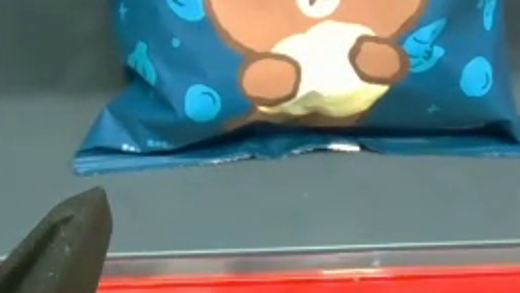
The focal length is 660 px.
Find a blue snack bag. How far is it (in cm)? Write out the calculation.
Location: (312, 25)
Opposite edges: (115, 22), (500, 7)
Span in the image = √((500 − 115)² + (22 − 7)²) = 385 px
Physical span ≈ 15.8 cm
Distance = focal length × physical span ÷ span in the image = 660 × 15.8 ÷ 385 = 27.1 cm
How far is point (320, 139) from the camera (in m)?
0.296
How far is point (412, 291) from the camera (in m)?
0.256
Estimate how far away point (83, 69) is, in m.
0.341
